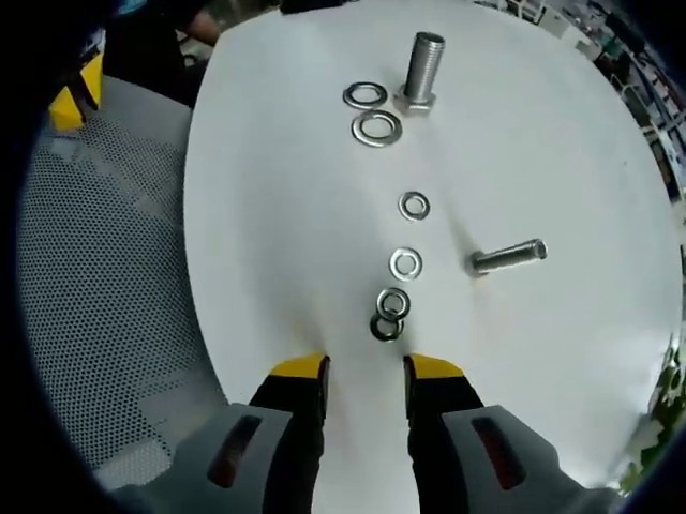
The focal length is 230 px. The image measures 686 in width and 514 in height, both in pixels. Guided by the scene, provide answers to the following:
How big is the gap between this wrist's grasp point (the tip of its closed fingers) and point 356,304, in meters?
0.030

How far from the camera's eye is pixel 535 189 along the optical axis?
0.137 m

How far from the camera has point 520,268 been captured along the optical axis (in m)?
0.129

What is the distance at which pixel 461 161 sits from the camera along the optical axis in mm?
141

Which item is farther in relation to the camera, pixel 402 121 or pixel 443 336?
pixel 402 121

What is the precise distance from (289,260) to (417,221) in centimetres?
8.2

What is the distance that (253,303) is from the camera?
0.429ft

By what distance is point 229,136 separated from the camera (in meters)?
0.151

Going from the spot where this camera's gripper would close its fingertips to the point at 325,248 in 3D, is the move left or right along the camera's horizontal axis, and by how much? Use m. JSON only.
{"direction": "left", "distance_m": 0.031}

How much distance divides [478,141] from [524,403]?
21.0cm

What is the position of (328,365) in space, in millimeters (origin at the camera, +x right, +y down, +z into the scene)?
(-16, 59, 111)

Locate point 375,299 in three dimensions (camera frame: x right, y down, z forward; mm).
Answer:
(10, 25, 130)

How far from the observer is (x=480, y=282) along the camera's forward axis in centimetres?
12.9

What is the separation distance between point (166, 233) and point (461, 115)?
277mm

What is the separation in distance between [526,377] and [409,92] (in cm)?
22.8

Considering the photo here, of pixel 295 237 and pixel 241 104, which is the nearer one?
pixel 295 237

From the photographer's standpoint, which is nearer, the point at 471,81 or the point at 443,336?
the point at 443,336

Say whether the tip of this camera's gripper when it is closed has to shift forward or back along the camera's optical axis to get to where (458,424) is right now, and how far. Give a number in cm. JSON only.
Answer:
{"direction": "back", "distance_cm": 7.7}

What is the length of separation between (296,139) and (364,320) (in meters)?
0.134

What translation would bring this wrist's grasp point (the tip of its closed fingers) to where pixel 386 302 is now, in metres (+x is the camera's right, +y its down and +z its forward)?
(0.005, -0.029, 0.001)

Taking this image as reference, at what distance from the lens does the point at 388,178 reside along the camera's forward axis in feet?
0.459

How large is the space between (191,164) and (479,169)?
23.8 cm

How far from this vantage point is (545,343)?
120mm

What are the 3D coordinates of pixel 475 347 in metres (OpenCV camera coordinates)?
(0.074, 0.058, 0.123)

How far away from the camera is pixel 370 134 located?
0.476 ft
